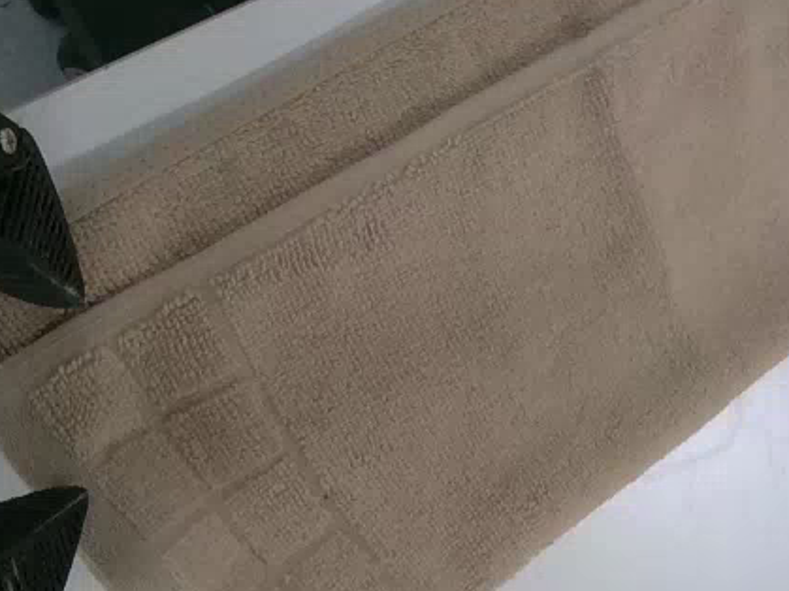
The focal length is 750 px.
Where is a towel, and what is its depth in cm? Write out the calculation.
Pixel: (441, 281)
Edge pixels: (359, 32), (637, 473)
Size in pixels = sqrt((637 - 359)^2 + (473 - 32)^2) = 521 px
Actual size ≈ 17.6 cm
Depth = focal length * actual size / size in pixels = 750 * 17.6 / 521 = 25.3 cm
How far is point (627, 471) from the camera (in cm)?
26.6
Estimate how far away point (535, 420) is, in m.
0.25
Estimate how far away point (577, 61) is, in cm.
23.5
